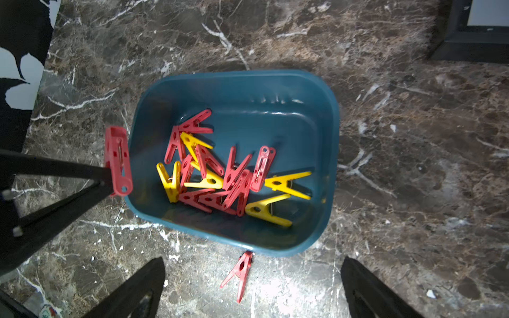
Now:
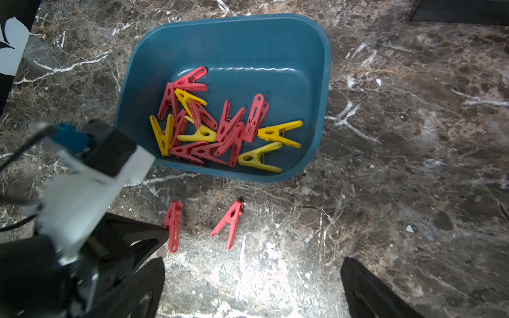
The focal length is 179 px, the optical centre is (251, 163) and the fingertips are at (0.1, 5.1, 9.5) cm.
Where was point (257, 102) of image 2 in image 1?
[263, 153]
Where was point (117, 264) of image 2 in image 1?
out of view
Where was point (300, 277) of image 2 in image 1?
out of view
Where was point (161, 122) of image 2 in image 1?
[168, 166]
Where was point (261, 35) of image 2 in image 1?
[265, 87]
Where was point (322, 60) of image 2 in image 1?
[330, 116]
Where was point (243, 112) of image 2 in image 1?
[249, 158]
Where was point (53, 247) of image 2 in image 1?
out of view
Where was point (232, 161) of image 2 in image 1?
[239, 210]
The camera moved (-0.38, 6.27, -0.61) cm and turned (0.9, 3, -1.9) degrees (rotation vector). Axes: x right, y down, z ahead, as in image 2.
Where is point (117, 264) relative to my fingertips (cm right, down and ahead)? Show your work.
In image 1: out of view, so can't triangulate
Estimated depth ≈ 13.0 cm
Right of the camera ≈ -9.8 cm
Down from the camera ≈ 6.9 cm
Offset = (right, down, depth) - fingertips = (-9.8, 6.9, 13.0) - (0.1, 5.1, 9.5) = (-9.9, 1.8, 3.5) cm
Is that point where the fingertips would close? no
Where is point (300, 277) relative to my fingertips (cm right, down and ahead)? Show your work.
In image 1: out of view, so can't triangulate
Estimated depth ≈ 20.3 cm
Right of the camera ≈ 5.5 cm
Down from the camera ≈ 12.1 cm
Offset = (right, down, depth) - fingertips = (5.5, 12.1, 20.3) - (0.1, 5.1, 9.5) = (5.4, 7.0, 10.8) cm
Is that point where the fingertips would close? no
